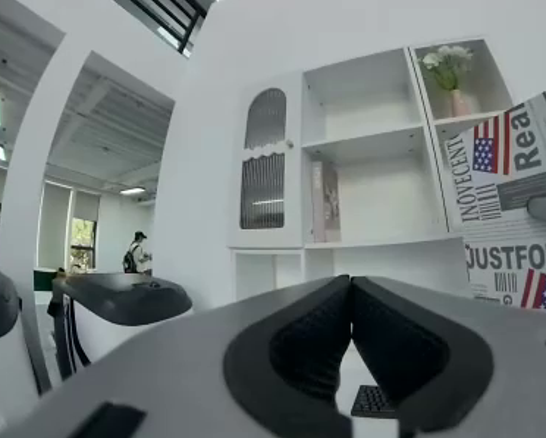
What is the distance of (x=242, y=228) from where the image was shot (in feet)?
2.565

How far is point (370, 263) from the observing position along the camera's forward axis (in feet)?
2.513

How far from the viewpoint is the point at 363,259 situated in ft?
2.566

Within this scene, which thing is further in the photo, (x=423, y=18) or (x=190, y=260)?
(x=190, y=260)

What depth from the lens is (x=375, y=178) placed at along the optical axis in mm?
763

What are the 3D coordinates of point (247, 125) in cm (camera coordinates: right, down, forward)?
(-11.1, -34.9, 81.9)

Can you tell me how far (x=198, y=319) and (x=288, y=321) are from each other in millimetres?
33

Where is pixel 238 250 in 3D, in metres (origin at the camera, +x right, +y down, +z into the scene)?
(-0.118, 0.108, 0.796)

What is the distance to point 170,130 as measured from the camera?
1658 millimetres

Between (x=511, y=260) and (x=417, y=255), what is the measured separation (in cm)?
54.6

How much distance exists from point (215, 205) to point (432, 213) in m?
1.046

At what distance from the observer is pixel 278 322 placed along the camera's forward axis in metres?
0.076

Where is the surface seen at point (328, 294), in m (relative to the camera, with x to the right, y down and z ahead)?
(0.022, 0.033, 0.094)

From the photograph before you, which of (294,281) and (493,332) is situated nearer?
(493,332)

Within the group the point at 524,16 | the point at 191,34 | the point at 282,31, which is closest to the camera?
the point at 524,16

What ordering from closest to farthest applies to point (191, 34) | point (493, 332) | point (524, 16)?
point (493, 332), point (524, 16), point (191, 34)

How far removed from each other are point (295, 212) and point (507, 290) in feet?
1.790

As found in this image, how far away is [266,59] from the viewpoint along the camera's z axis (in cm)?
114.2

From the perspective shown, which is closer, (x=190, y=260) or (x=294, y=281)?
(x=294, y=281)

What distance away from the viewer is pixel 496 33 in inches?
15.85

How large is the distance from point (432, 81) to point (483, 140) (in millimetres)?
556

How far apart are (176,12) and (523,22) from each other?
2923 millimetres

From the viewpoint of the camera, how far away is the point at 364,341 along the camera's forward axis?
0.332ft
